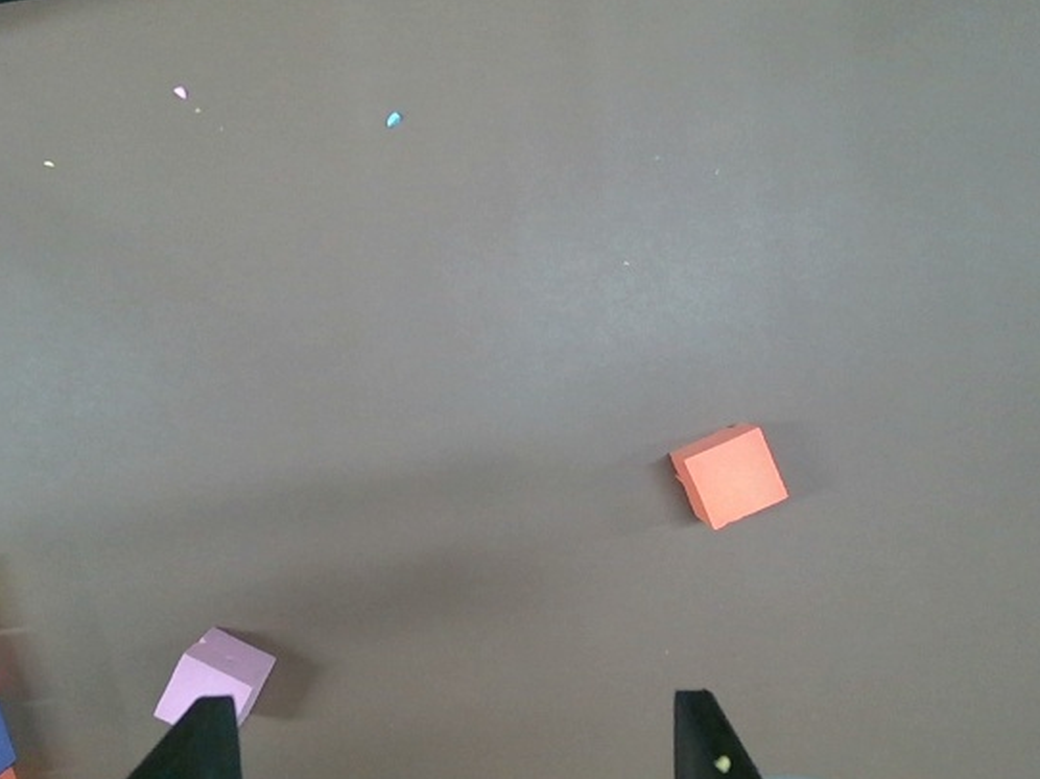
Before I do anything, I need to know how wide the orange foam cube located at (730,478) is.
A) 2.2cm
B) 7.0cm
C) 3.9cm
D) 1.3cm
B

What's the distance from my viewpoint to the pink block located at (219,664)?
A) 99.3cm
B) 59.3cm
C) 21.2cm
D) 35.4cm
B

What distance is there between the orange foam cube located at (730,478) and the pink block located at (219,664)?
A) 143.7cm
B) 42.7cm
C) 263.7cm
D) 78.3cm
B

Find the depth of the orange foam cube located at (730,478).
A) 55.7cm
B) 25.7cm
A

